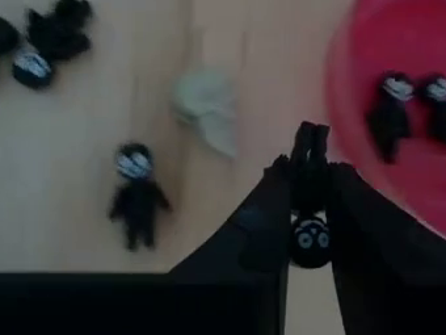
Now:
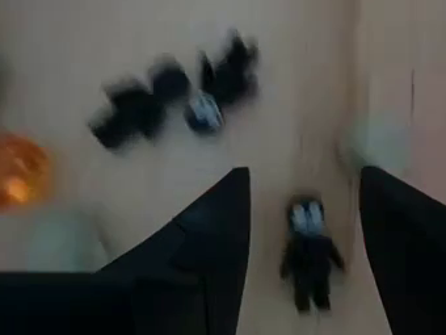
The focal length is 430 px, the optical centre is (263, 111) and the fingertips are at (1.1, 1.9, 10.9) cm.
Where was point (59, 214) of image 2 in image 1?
out of view
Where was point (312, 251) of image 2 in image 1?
[137, 195]
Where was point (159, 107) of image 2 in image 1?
out of view
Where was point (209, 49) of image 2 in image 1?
[38, 7]
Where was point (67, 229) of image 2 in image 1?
out of view
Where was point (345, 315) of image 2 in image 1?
[171, 252]
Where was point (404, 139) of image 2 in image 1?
[235, 89]
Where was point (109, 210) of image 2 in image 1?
out of view
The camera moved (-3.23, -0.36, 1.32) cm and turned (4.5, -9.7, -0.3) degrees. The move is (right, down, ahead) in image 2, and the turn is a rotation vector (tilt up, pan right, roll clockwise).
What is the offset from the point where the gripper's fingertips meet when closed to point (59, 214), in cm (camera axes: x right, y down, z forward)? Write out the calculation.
Match in image 1: out of view, so can't triangulate
Estimated depth: about 12.7 cm
Right of the camera = (x - centre x) * depth / focal length = (59 - 263) * 12.7 / 430 = -6.0 cm
Down from the camera = (y - centre y) * depth / focal length = (214 - 111) * 12.7 / 430 = 3.0 cm
Offset = (right, down, depth) - fingertips = (-6.0, 3.0, 12.7) - (1.1, 1.9, 10.9) = (-7.1, 1.1, 1.8) cm
Between the fingers? no
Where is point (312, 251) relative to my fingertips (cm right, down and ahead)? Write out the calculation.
Match in image 1: (137, 195)
Lens distortion: small
Corrected for the turn = (137, 195) rotated by (-4.5, 9.7, 0.3) degrees = (211, 227)
Shift in x = 211 - 312 = -101 px
Pixels from centre = 211 - 263 = -52 px
Depth = (focal length * move right - pixels from centre * move ahead) / shift = (430 * (-3.23) - (-52) * 1.32) / (-101) = (-1388.9 - (-68.64)) / (-101) = -1320.26 / (-101) = 13.1 cm
Right of the camera = (x - centre x) * depth / focal length = (312 - 263) * 13.1 / 430 = 1.5 cm
Down from the camera = (y - centre y) * depth / focal length = (251 - 111) * 13.1 / 430 = 4.3 cm
Offset = (right, down, depth) - fingertips = (1.5, 4.3, 13.1) - (1.1, 1.9, 10.9) = (0.4, 2.4, 2.2) cm
Between the fingers? no
